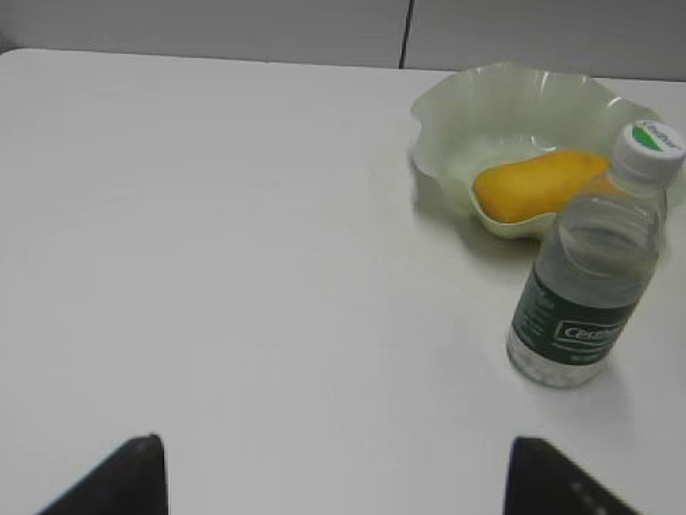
From the end effector fingertips to the bottle near [596, 261] it is 28.8 cm.
Relative to my fingers, the mango is on my right.
The along-axis distance from the fingertips to the mango works out to 39.9 cm.
